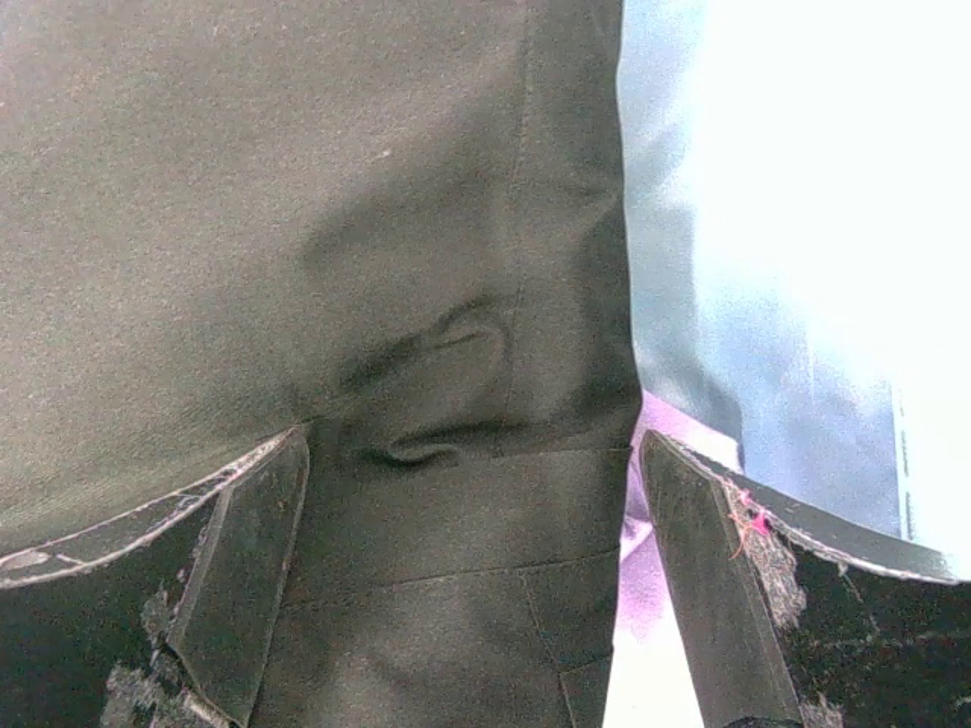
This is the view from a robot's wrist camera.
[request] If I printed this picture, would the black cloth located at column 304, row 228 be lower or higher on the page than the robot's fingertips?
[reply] Higher
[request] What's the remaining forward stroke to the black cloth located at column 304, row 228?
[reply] 5 centimeters
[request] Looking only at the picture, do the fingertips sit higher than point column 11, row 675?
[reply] Yep
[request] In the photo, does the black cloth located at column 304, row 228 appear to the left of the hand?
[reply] Yep
